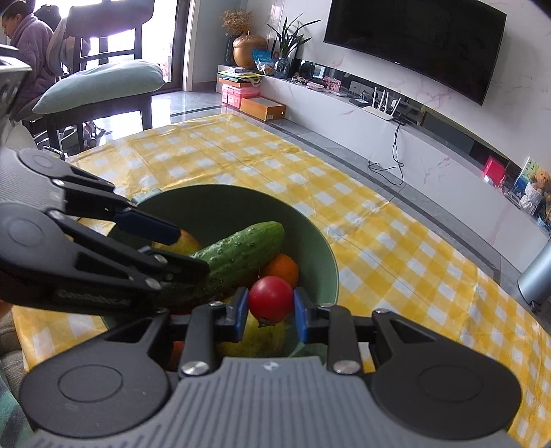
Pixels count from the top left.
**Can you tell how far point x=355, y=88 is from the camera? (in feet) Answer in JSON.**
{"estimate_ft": 5.3}

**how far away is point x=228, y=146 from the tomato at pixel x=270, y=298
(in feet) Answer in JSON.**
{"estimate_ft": 1.4}

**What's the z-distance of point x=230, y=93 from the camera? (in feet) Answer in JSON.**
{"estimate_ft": 6.3}

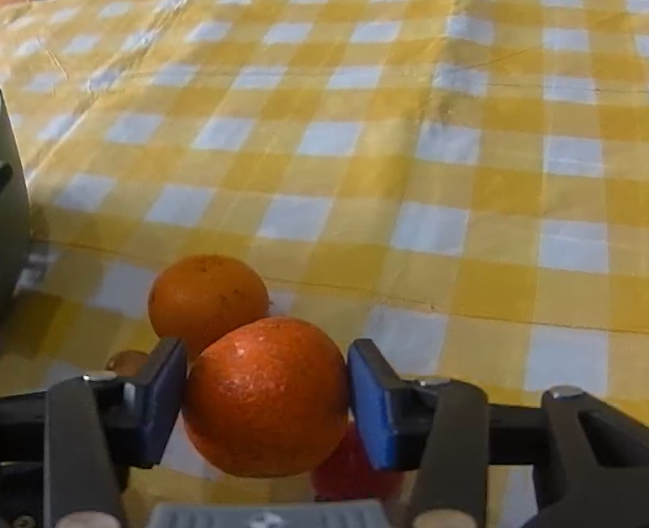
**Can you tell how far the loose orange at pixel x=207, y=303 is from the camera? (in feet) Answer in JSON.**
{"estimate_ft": 0.7}

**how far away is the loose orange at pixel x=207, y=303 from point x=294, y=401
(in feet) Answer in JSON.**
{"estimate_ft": 0.3}

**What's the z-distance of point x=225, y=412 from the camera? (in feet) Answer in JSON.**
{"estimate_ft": 0.4}

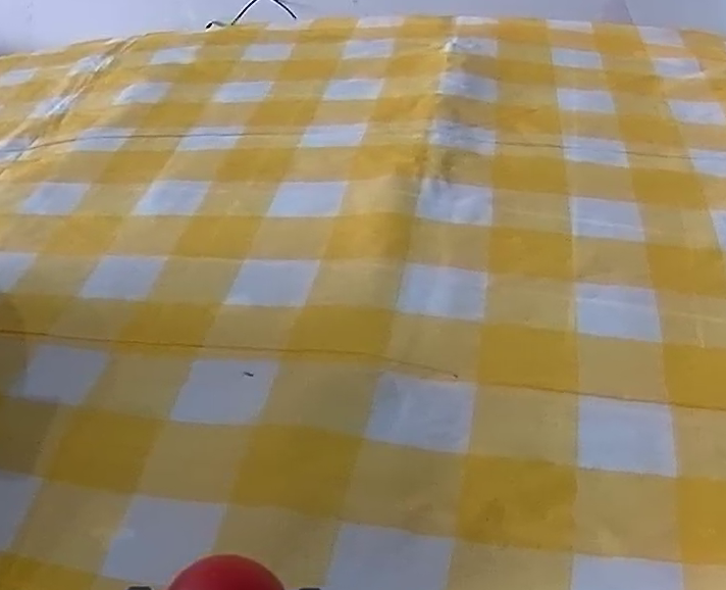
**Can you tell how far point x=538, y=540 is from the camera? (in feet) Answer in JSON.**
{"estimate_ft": 0.6}

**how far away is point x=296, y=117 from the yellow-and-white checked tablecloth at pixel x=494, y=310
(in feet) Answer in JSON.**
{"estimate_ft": 0.6}

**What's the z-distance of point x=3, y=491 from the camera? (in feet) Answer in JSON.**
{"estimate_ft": 0.7}

